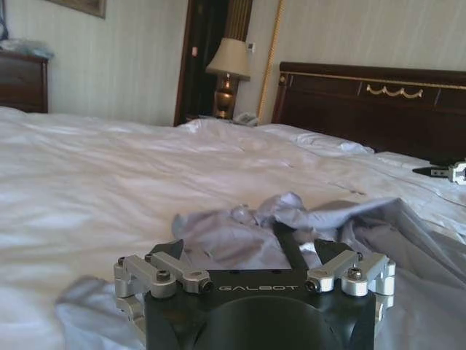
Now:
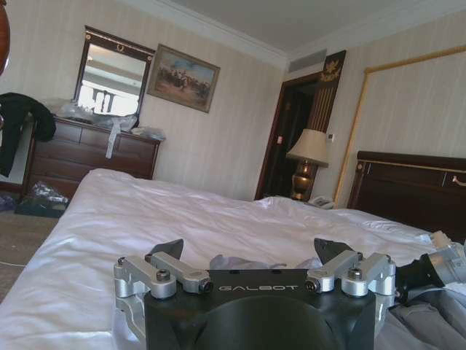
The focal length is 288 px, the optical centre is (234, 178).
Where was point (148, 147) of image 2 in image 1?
[32, 68]
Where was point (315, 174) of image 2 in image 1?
[237, 89]
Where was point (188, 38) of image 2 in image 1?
out of view
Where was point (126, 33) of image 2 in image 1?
out of view
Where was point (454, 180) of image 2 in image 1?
[368, 89]
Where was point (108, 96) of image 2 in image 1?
out of view
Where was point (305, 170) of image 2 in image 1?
[227, 85]
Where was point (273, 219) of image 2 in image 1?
[209, 147]
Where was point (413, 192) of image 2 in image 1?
[332, 103]
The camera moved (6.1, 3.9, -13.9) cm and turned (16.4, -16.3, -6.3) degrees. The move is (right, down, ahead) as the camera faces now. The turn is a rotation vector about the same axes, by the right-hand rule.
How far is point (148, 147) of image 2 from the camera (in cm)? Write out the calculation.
Same point in image 1: (32, 68)
Lens distortion: small
With the camera's turn undone = (32, 68) rotated by (-16.4, 16.3, 6.3) degrees = (151, 150)
Parallax in x = 151 − 148 = 3 px, too small to triangulate
Estimated depth ≈ 310.1 cm
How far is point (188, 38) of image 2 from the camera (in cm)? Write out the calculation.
Same point in image 1: out of view, so can't triangulate
Estimated depth ≈ 357.5 cm
